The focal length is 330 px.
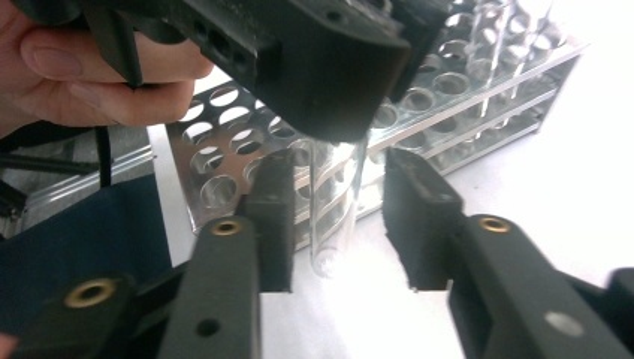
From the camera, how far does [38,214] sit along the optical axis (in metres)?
1.120

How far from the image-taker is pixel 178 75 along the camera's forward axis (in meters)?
0.127

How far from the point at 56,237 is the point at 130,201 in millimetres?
68

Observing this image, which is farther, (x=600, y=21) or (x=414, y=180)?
(x=600, y=21)

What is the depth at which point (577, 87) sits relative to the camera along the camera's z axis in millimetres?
263

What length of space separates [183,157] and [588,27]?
14.87 inches

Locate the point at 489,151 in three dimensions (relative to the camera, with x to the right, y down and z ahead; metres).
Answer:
(0.125, -0.020, 0.232)

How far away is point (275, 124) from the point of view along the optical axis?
0.601ft

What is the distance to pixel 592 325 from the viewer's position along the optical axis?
48mm

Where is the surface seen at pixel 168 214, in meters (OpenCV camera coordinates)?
(-0.113, 0.026, 0.249)

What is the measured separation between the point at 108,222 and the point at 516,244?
1.105ft

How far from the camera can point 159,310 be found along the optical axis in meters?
0.066

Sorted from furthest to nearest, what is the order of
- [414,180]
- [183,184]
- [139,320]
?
[183,184] > [414,180] > [139,320]

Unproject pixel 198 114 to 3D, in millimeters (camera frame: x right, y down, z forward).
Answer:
(-73, -41, 202)

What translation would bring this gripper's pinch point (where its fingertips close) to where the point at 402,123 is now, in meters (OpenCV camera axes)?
(0.037, -0.038, 0.058)

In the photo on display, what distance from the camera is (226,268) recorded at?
0.199ft

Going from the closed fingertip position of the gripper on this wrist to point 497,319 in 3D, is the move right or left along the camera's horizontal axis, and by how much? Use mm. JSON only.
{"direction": "right", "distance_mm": 22}

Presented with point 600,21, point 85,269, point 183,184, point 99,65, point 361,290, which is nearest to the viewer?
point 99,65

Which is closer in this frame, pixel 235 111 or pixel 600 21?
pixel 235 111

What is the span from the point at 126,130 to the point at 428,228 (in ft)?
4.708

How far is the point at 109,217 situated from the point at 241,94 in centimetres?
20.3

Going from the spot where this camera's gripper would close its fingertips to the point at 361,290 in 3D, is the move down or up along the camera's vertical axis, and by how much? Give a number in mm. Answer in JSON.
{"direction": "down", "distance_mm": 58}

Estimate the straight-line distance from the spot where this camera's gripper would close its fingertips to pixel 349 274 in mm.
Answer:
102

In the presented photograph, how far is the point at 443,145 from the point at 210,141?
138mm

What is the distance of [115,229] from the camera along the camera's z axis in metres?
0.300

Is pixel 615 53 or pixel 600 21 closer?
pixel 615 53

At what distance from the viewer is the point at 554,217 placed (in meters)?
0.203
